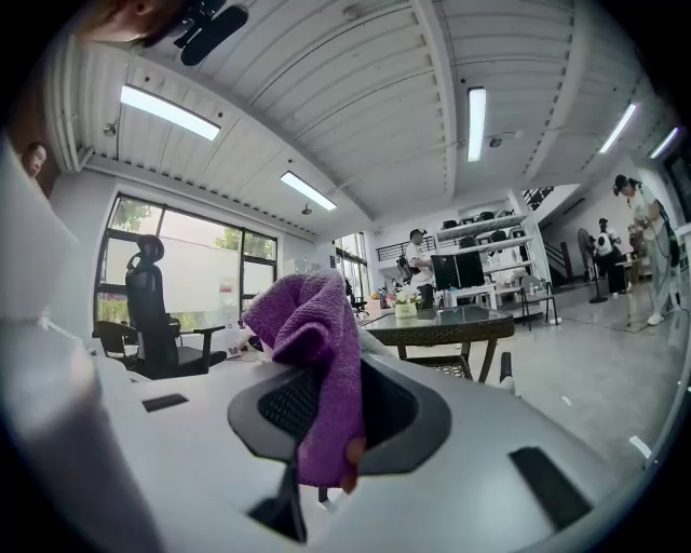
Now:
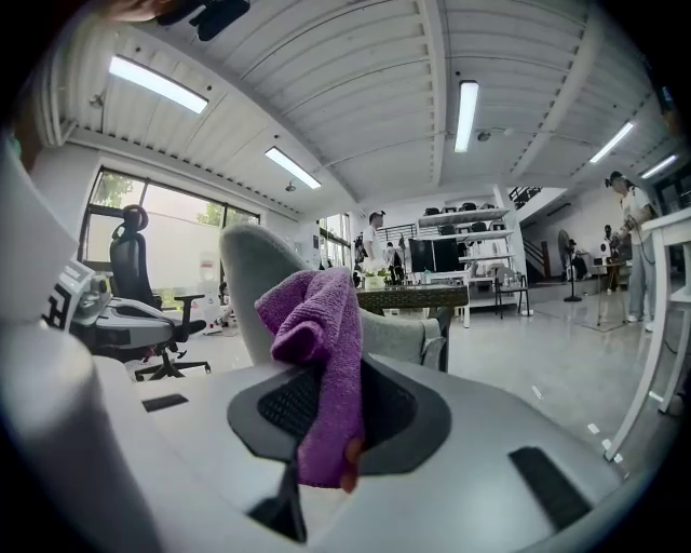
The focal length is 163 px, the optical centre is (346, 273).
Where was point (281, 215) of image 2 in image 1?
[297, 237]
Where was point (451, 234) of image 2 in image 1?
[472, 246]
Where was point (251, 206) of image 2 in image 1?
[267, 230]
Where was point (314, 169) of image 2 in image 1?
[329, 190]
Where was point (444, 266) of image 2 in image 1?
[468, 280]
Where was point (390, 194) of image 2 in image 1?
[405, 210]
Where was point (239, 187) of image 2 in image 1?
[255, 212]
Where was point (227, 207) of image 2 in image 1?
[244, 232]
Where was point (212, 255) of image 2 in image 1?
[231, 280]
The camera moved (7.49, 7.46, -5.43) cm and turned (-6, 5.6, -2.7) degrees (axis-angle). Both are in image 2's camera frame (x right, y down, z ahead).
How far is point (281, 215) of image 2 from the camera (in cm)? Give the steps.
Same point in image 1: (297, 237)
Lens distortion: small
Without the rotation = (297, 237) rotated by (6, -5.6, 2.7) degrees = (280, 214)
Disparity in x = 280 - 281 = -1 px, too small to triangulate
Depth ~ 423.4 cm
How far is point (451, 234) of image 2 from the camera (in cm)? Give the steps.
Same point in image 1: (472, 246)
Lens distortion: too large to triangulate
Depth ~ 275.0 cm
